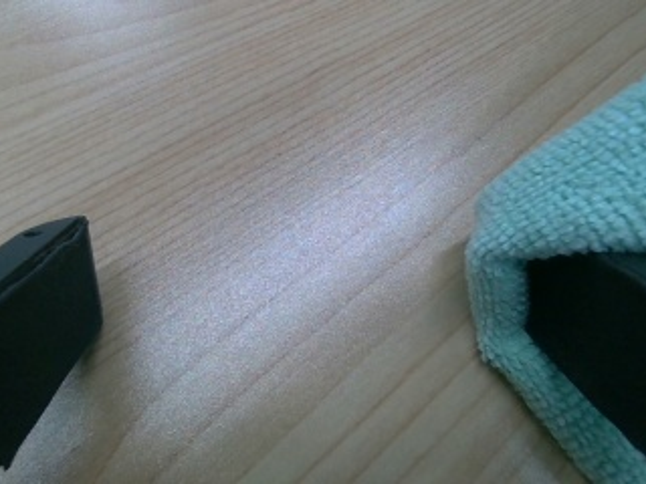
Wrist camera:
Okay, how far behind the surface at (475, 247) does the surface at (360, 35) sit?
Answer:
Approximately 0.05 meters.
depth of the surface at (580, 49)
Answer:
About 0.14 meters.
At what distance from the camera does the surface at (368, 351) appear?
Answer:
I'd estimate 0.10 meters.
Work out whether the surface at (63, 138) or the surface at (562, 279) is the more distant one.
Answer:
The surface at (63, 138).
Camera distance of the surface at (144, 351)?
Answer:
It's roughly 0.09 meters from the lens.
